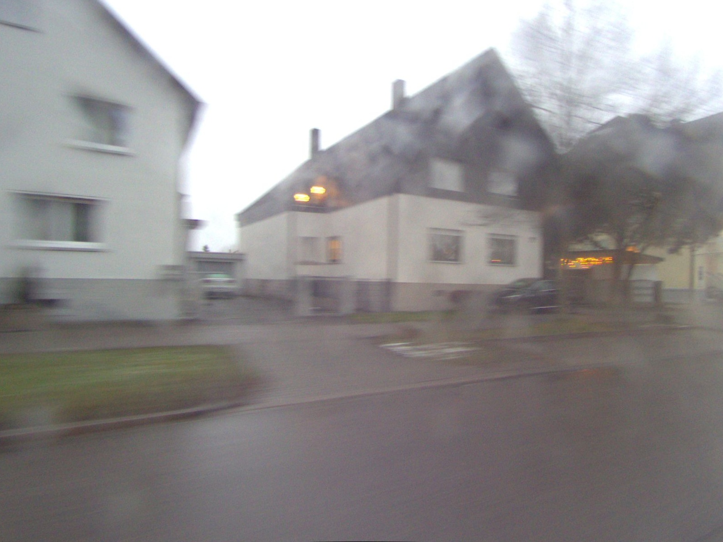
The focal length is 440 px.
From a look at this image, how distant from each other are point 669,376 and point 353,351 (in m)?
5.30

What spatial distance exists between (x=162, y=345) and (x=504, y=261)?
611 inches

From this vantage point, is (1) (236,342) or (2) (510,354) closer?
(2) (510,354)

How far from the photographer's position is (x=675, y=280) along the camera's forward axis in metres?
27.8

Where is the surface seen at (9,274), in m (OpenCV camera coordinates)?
(-8.87, 0.08, 11.33)

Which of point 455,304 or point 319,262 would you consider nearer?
point 455,304

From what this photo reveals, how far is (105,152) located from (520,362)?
39.1 feet

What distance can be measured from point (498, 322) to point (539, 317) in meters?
1.29

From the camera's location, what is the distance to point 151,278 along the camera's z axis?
42.7 feet

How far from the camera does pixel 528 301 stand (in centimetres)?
1772

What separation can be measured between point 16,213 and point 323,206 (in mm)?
13362

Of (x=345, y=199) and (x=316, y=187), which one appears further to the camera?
(x=316, y=187)

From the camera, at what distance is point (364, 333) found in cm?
1078

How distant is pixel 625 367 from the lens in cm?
796

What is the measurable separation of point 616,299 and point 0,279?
25.2 metres

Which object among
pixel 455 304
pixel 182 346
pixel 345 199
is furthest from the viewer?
pixel 345 199

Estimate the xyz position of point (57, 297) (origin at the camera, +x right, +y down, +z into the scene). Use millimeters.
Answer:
(-8130, 695, 11989)

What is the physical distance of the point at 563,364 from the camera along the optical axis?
8105 mm

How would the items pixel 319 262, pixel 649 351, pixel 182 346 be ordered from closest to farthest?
1. pixel 182 346
2. pixel 649 351
3. pixel 319 262

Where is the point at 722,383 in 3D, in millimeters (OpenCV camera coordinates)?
(5303, 1594, 6469)

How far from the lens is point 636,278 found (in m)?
23.9

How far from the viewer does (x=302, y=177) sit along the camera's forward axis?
21941 millimetres

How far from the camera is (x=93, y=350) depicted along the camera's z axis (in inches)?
295
